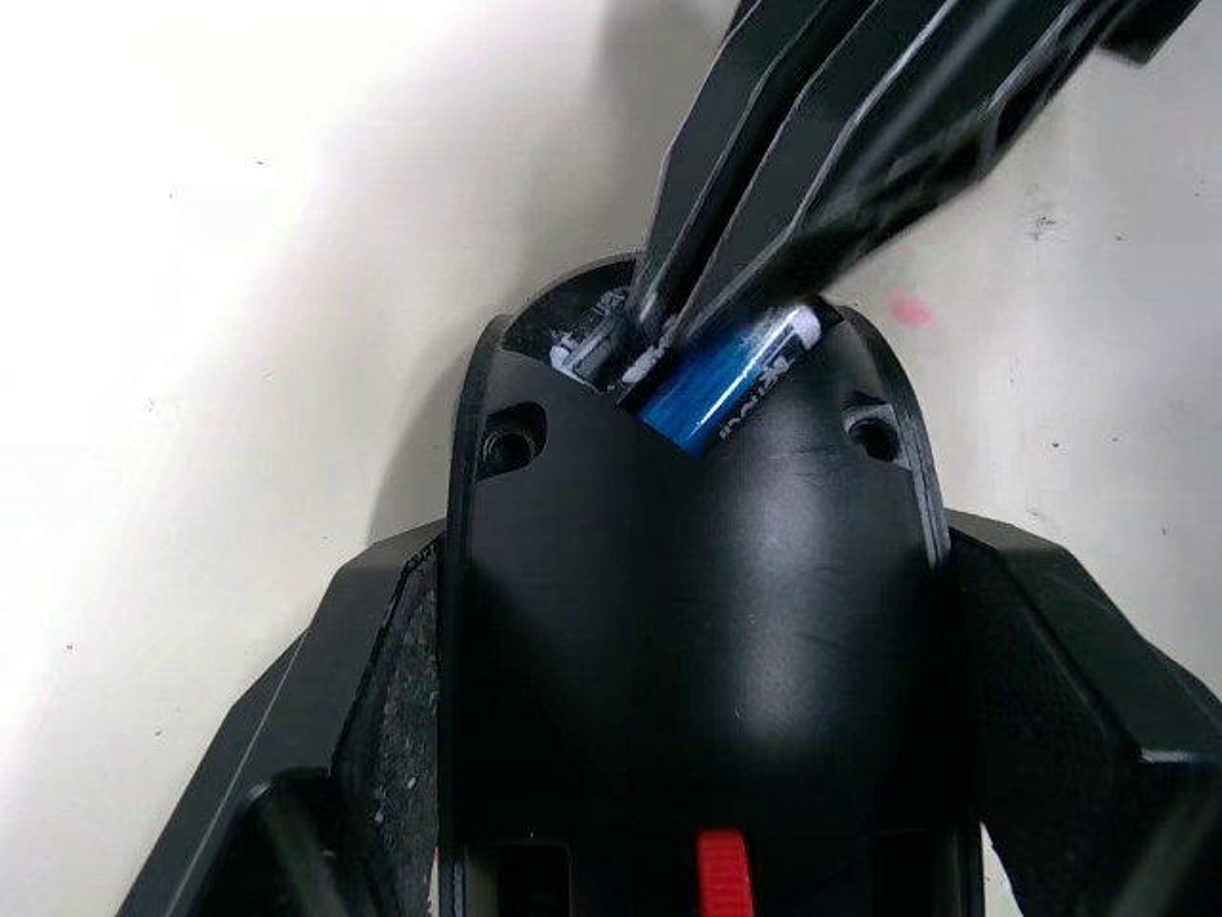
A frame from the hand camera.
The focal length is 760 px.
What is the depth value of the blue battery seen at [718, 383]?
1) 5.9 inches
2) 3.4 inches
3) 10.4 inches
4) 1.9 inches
2
